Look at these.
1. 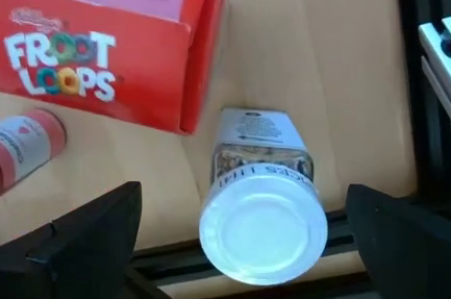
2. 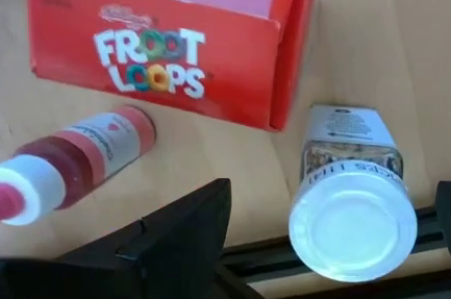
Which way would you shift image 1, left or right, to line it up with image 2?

Right.

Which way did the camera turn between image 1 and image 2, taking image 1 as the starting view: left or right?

Left.

